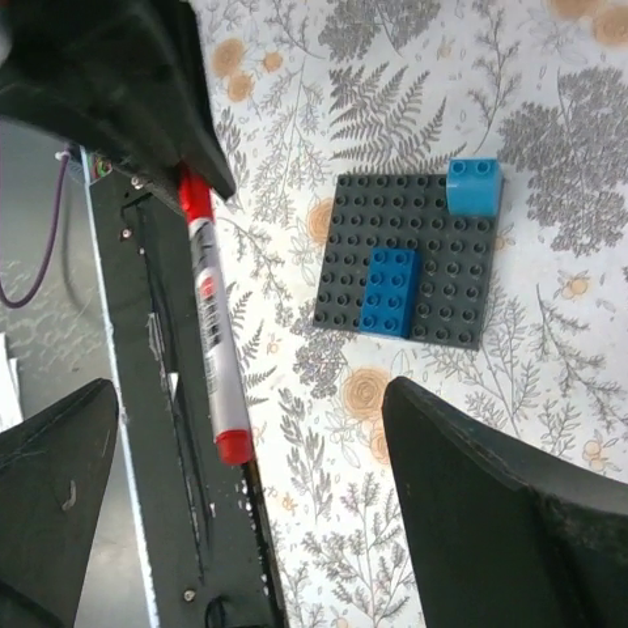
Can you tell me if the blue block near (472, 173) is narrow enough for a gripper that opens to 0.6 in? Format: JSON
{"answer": false}
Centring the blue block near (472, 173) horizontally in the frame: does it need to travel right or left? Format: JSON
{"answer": "left"}
